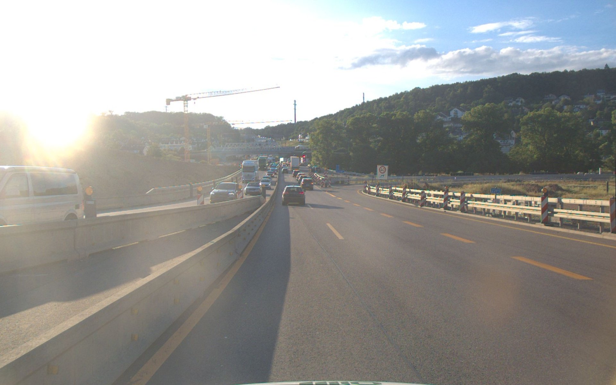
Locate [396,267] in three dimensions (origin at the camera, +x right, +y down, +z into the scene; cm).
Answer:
(165, 147, 1025)

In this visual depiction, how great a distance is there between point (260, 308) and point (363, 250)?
6525 millimetres

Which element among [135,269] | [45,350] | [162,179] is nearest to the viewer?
[45,350]

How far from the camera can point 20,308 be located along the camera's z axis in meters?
6.67

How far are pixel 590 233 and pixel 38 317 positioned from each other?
17.3m

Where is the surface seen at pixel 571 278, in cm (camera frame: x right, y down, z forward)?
(449, 148, 901)

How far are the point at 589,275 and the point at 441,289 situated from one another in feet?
10.7

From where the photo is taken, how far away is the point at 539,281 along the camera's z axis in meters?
8.73

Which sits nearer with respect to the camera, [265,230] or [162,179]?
[265,230]

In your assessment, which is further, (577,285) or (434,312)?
(577,285)

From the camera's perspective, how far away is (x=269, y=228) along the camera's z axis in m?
19.4

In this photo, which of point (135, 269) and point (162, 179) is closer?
point (135, 269)

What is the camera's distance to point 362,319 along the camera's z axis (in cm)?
625

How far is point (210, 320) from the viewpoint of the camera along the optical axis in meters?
6.11

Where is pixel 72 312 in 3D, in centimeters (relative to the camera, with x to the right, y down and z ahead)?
(-299, 147, 645)

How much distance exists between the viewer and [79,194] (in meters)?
15.6

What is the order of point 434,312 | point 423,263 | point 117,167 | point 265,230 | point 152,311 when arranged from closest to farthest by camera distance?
point 152,311, point 434,312, point 423,263, point 265,230, point 117,167

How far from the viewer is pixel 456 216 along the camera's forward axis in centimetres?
2808

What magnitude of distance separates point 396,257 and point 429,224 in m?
10.7

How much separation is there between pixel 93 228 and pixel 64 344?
355 inches

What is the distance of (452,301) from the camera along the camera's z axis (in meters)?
7.22

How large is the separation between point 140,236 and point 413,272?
801cm

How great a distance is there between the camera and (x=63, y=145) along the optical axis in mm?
47040
